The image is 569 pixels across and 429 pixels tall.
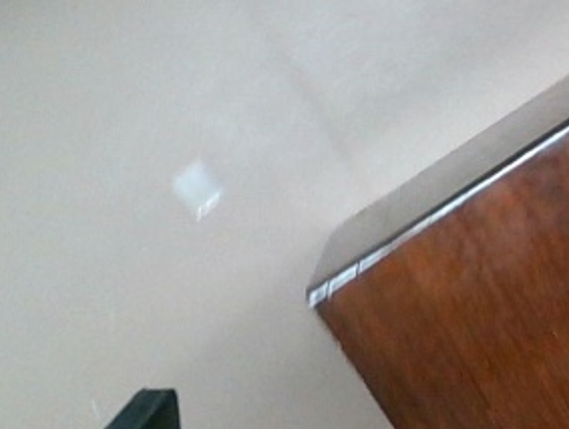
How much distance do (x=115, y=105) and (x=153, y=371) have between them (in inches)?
7.10

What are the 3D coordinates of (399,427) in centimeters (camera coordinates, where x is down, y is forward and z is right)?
(8.9, 32.8, 4.8)

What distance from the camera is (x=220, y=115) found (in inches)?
21.00

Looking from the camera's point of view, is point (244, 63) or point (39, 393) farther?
point (39, 393)

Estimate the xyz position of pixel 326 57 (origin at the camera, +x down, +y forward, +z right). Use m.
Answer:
(-0.105, 0.521, 0.029)

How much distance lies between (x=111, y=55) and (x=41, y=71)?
0.048 m

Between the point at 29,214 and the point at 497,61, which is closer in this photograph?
the point at 497,61

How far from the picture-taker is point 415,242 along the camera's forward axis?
0.319 meters

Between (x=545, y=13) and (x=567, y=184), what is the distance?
23.5cm

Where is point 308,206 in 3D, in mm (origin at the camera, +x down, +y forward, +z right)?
(-6, 533, 17)

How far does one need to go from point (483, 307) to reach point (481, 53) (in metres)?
0.246

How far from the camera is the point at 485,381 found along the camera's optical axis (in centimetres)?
32.1

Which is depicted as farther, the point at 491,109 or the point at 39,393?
the point at 39,393

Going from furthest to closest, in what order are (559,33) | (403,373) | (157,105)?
(157,105) → (559,33) → (403,373)

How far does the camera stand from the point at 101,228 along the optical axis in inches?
21.65

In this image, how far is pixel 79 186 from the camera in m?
0.549

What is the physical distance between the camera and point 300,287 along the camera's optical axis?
538mm

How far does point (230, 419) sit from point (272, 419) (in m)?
0.029

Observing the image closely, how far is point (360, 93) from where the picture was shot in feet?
1.710

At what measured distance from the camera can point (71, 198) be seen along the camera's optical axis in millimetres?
550

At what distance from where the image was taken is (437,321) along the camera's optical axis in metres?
0.321

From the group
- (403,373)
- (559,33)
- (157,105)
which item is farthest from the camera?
(157,105)

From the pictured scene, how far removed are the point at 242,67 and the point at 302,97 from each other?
0.045 metres
